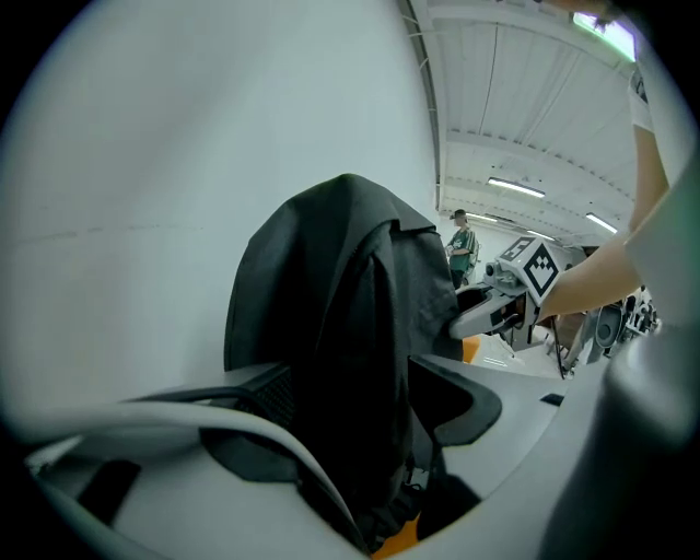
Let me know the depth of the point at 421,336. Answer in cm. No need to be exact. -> 16 cm
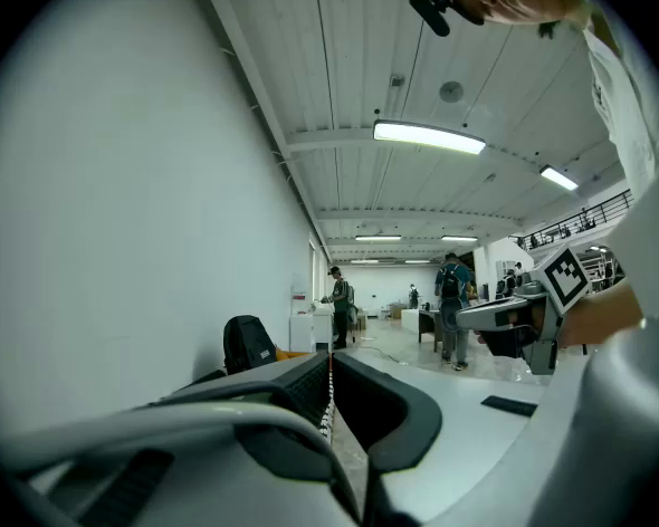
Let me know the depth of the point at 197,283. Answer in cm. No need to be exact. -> 74 cm
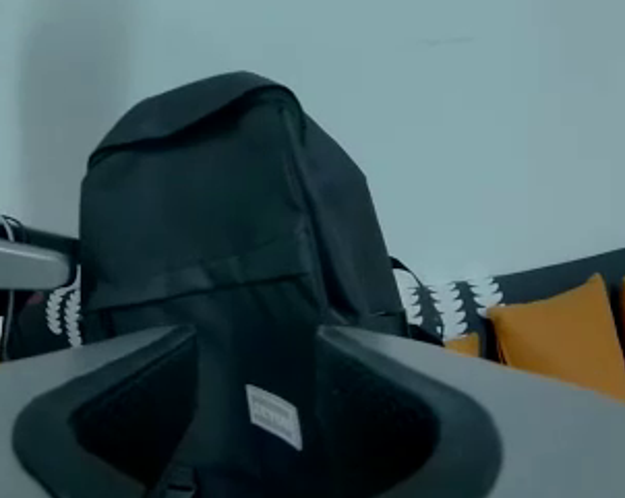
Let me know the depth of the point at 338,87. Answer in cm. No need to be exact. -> 39 cm
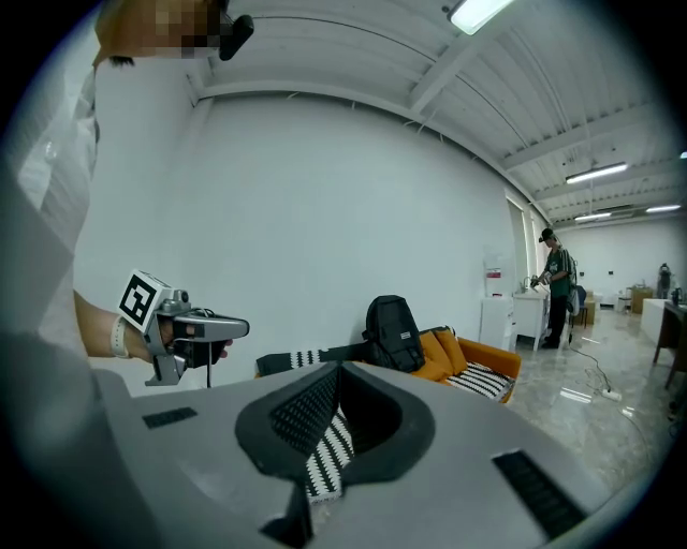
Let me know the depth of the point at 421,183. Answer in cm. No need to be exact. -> 125 cm
